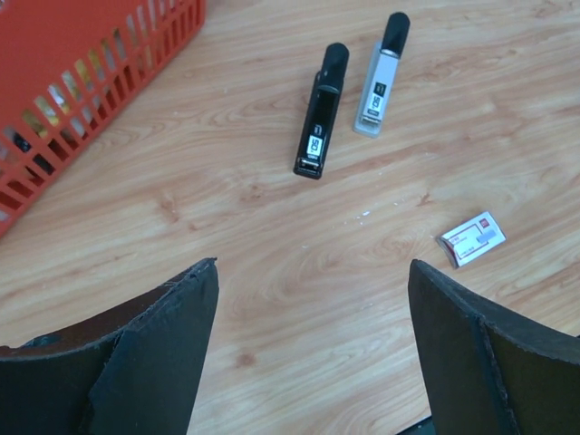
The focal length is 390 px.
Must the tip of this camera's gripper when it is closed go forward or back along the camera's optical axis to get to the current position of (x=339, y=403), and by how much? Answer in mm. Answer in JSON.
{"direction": "forward", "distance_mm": 212}

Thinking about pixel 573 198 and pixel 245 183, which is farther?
pixel 573 198

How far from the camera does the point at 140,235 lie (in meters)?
0.399

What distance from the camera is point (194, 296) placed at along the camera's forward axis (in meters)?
0.120

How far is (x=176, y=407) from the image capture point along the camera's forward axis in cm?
10.6

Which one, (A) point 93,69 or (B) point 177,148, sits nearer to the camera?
(A) point 93,69

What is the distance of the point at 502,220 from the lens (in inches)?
17.57

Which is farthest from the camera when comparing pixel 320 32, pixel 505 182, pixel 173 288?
pixel 320 32

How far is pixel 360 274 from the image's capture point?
407 millimetres

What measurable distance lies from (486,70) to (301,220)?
1.148ft

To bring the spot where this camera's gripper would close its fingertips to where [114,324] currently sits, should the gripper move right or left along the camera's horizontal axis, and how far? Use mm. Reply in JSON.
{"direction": "left", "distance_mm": 46}

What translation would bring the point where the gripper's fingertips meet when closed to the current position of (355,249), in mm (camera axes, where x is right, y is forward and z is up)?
(62, 267, -16)

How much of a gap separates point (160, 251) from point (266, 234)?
106mm

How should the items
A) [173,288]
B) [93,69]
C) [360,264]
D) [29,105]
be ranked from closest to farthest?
[173,288] → [29,105] → [93,69] → [360,264]

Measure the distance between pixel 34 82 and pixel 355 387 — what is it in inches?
14.63

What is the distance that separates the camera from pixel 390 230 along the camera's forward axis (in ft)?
1.404

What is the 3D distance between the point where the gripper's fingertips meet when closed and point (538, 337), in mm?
85

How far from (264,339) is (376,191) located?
20.3cm

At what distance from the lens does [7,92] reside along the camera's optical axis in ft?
0.952

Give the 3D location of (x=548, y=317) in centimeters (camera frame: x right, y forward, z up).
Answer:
(28.6, 40.9, -11.1)

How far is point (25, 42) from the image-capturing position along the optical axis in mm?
277

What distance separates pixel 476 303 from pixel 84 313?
366mm

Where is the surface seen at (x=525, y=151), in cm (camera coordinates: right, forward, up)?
(30.4, 48.5, 8.5)

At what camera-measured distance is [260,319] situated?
1.253 feet

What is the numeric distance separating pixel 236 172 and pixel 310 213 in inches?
3.62

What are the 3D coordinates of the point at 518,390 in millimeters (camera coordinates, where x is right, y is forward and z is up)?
(41, 67, -31)

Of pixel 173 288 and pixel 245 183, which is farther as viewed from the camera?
pixel 245 183
